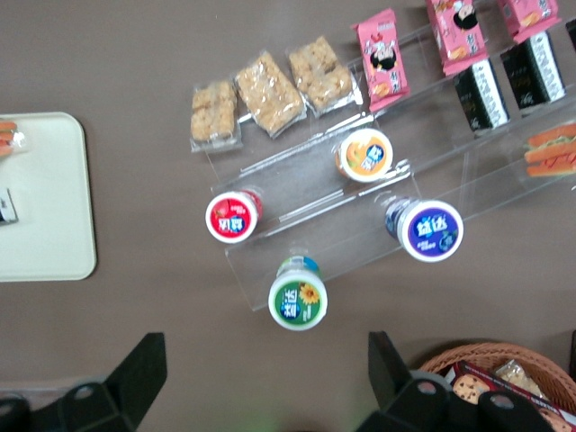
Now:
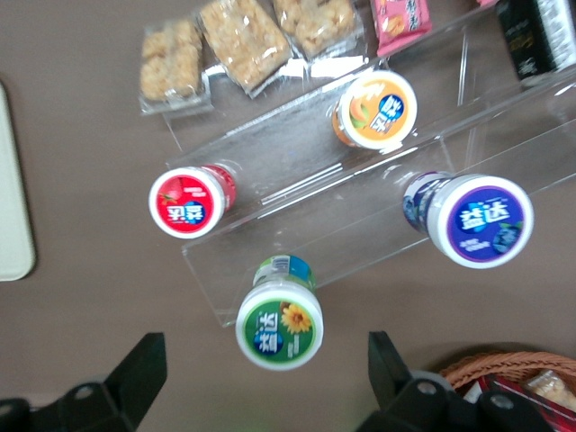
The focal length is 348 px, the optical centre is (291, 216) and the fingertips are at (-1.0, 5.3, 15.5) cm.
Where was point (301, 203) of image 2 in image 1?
[312, 219]
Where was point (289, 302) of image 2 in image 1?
[305, 282]
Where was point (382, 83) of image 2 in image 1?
[369, 137]
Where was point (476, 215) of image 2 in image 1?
[426, 226]
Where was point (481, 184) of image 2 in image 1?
[430, 206]
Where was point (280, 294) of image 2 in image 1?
[298, 277]
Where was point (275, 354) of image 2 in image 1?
[295, 318]
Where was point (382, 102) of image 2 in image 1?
[369, 149]
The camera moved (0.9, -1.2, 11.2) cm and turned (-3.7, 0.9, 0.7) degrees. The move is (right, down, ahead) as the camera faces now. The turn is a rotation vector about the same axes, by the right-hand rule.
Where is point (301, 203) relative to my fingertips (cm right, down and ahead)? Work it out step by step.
In image 1: (312, 219)
Lens distortion: small
Without the rotation = (312, 219) rotated by (3.7, -0.9, -0.7) degrees = (306, 196)
Parallax in y = 196 − 203 = -7 px, too small to triangulate
Depth ≈ 29.1 cm
Right of the camera = (x − centre x) × depth / focal length = (301 − 291) × 29.1 / 348 = 0.8 cm
Down from the camera = (y − centre y) × depth / focal length = (203 − 216) × 29.1 / 348 = -1.1 cm
From the fingertips = (right, down, depth) − fingertips = (0.8, -1.1, 29.1) − (-1.0, 5.3, 15.5) = (1.8, -6.4, 13.6) cm
Would closing now pinch that exact spot? no
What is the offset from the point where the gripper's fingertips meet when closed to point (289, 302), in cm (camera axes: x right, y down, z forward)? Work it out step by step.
In image 1: (305, 282)
Lens distortion: small
Without the rotation = (305, 282) rotated by (3.7, -0.9, -0.7) degrees = (300, 259)
Parallax in y = 259 − 302 = -43 px
Pixels from centre = 259 − 216 = 43 px
Depth = (focal length × move down − pixels from centre × move ahead) / parallax = (348 × (-1.2) − 43 × 11.2) / (-43) = (-417.6 − 481.6) / (-43) = -899.2 / (-43) = 20.9 cm
Right of the camera = (x − centre x) × depth / focal length = (289 − 291) × 20.9 / 348 = -0.1 cm
Down from the camera = (y − centre y) × depth / focal length = (302 − 216) × 20.9 / 348 = 5.2 cm
From the fingertips = (right, down, depth) − fingertips = (-0.1, 5.2, 20.9) − (-1.0, 5.3, 15.5) = (0.9, -0.1, 5.4) cm
Would closing now pinch that exact spot? no
